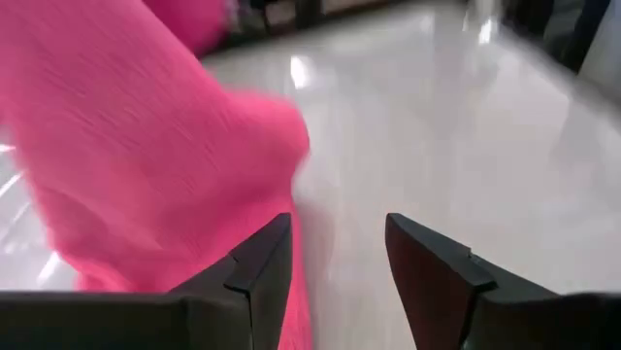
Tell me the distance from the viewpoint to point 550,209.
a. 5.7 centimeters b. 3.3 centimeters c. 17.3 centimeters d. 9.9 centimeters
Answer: c
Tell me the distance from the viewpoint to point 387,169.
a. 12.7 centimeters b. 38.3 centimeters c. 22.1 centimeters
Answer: c
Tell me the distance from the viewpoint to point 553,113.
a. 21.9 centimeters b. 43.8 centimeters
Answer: a
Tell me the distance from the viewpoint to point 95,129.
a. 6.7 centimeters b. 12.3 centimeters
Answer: b
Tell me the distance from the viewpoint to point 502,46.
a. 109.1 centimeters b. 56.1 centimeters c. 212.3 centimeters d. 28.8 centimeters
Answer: d
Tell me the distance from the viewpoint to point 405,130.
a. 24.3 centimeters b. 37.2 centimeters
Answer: a
